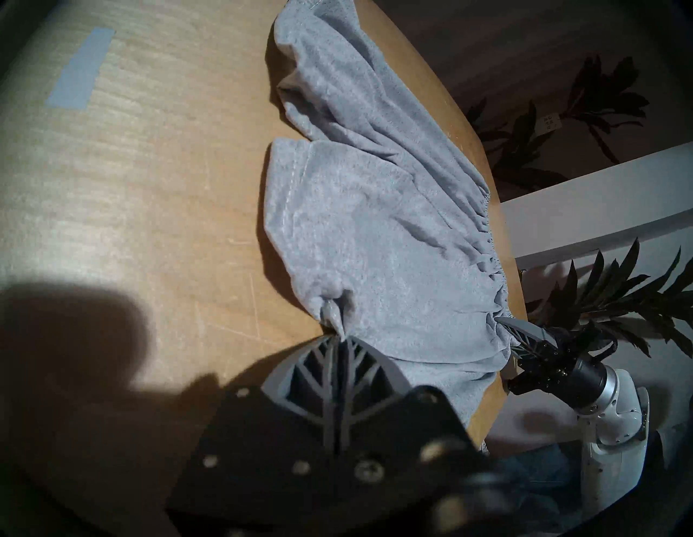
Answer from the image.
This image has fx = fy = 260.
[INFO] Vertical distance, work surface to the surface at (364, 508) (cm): 5.4
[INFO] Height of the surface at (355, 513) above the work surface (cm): 5.3
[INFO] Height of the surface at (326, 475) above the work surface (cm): 4.4
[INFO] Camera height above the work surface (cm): 8.8
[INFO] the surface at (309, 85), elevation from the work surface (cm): 1.9
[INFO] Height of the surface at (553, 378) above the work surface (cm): 5.3
